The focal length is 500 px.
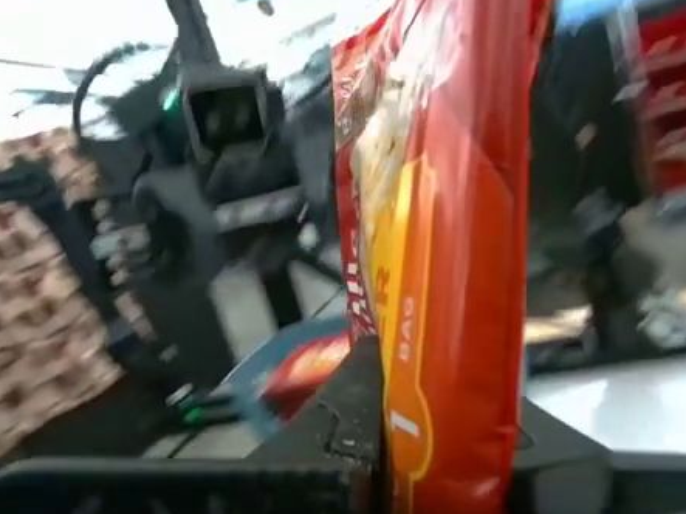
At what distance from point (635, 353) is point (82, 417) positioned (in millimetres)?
2370

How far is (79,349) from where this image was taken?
7.485ft

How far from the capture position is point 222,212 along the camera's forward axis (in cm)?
27.0

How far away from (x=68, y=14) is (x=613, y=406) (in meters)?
3.60

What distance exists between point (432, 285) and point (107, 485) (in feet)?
0.14

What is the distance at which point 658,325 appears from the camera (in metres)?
0.50

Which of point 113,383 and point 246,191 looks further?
point 113,383

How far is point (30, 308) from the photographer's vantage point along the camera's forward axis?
2.10m

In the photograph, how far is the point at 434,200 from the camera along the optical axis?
6.5 centimetres

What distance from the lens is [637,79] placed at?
10.674 feet

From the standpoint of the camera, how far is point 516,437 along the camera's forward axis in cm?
6.0

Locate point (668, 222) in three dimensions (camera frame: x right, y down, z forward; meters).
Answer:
(2.045, -0.218, 3.138)

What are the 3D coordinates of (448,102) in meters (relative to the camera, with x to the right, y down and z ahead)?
(0.013, -0.020, 0.065)

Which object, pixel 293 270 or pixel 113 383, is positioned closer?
pixel 293 270

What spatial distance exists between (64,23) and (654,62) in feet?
12.06

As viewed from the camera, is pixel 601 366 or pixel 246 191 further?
pixel 601 366

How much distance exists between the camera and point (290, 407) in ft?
1.49
